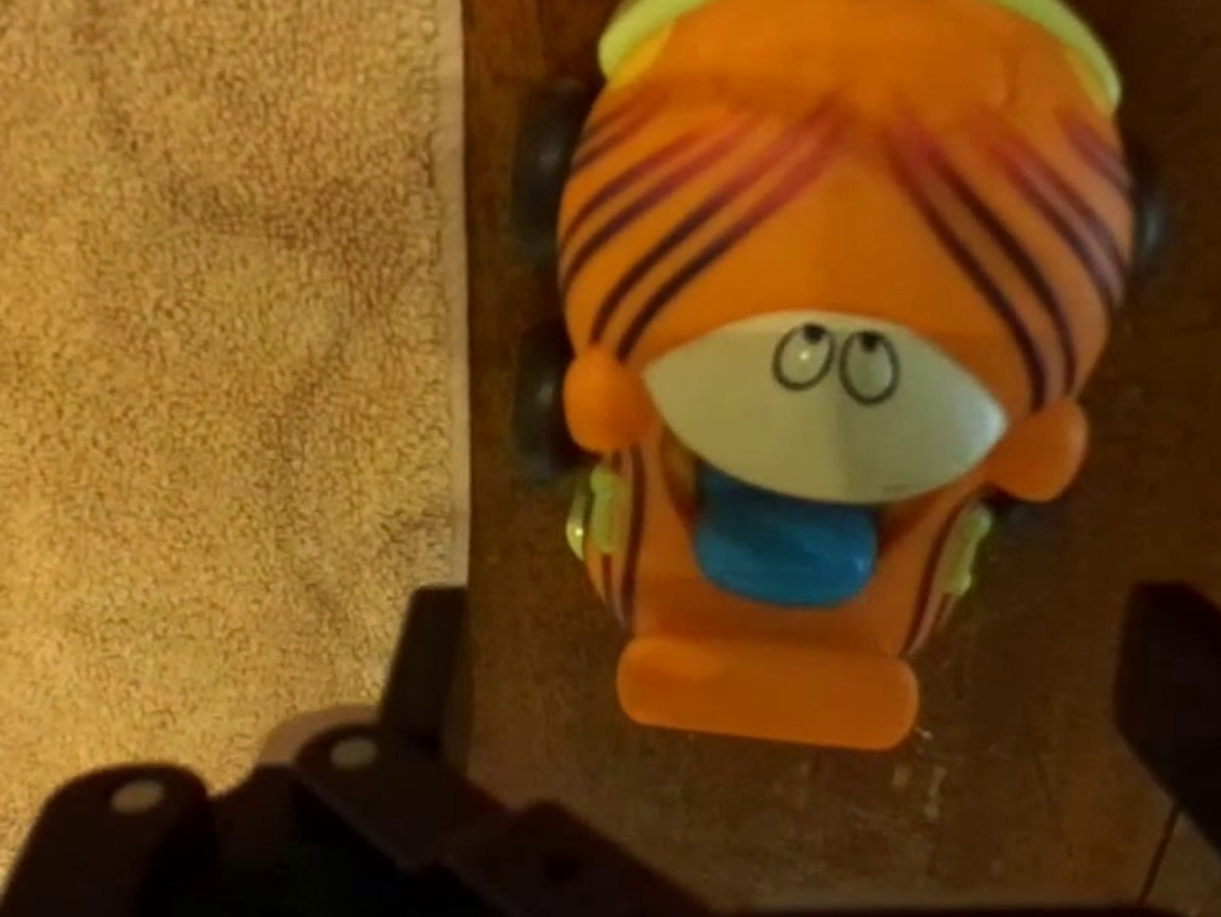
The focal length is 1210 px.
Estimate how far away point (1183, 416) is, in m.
0.223
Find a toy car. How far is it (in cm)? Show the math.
Position in the image: (847, 209)
Opposite edges: (557, 298), (1099, 356)
Apparent size = √((1099 − 557)² + (356 − 298)²) = 545 px
Real size ≈ 7.1 cm
Distance = focal length × real size / apparent size = 1210 × 7.1 / 545 = 15.8 cm
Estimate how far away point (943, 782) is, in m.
0.299
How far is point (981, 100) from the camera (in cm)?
14.9
